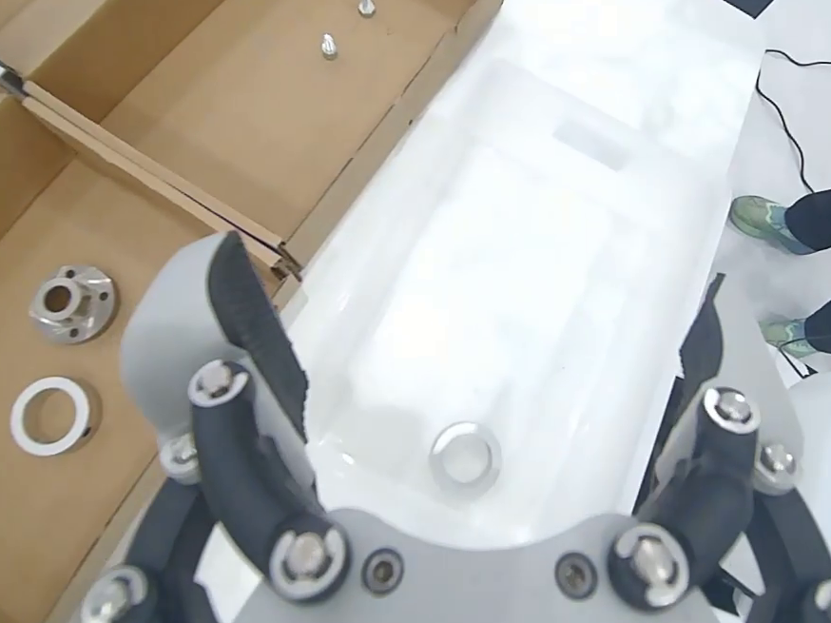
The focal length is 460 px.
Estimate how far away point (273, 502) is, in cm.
6.6
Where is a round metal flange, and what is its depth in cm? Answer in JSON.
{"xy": [72, 306], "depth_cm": 28.9}
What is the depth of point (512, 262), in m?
0.374
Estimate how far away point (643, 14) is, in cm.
47.1
